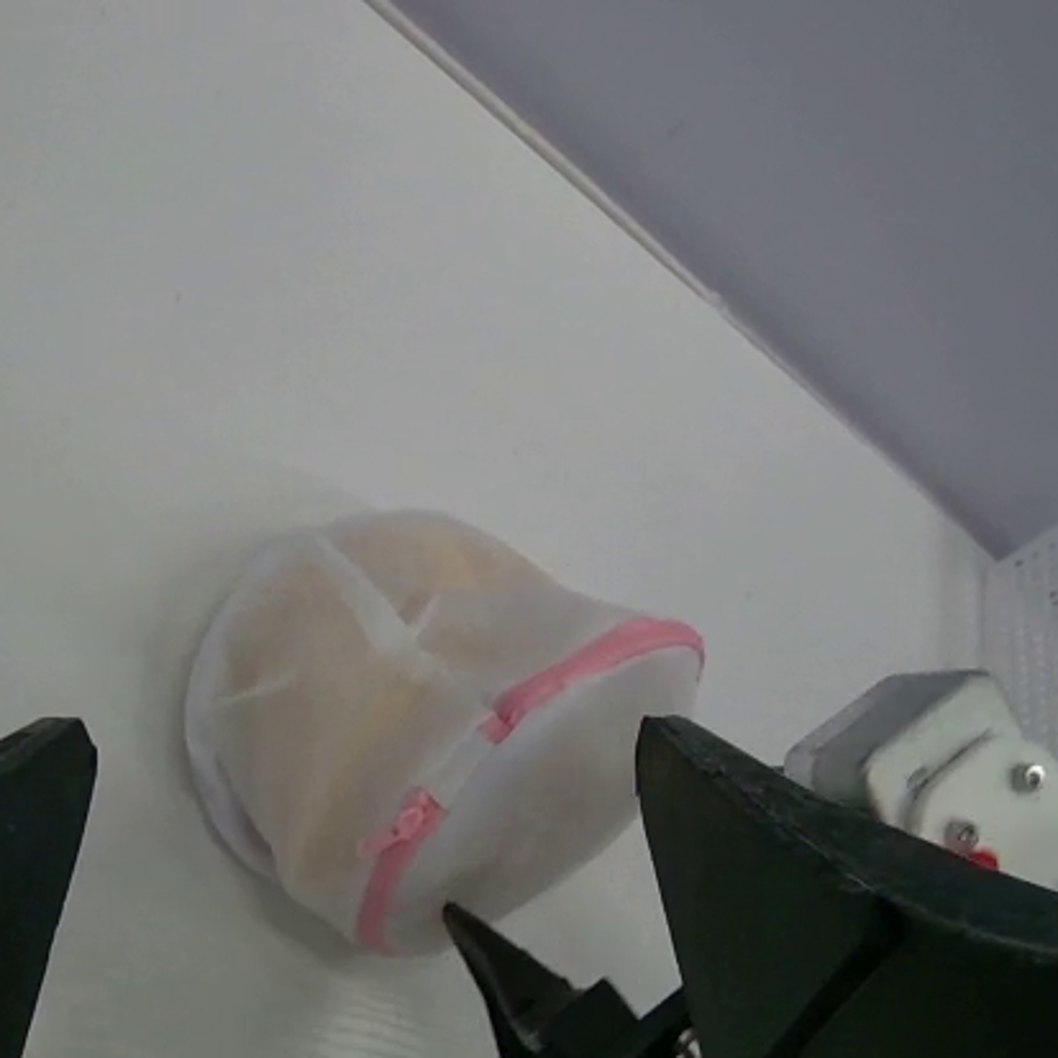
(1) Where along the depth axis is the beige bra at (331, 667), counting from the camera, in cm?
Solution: 33.0 centimeters
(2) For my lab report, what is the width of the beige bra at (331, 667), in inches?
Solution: 6.5 inches
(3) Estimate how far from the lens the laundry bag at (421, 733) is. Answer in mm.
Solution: 308 millimeters
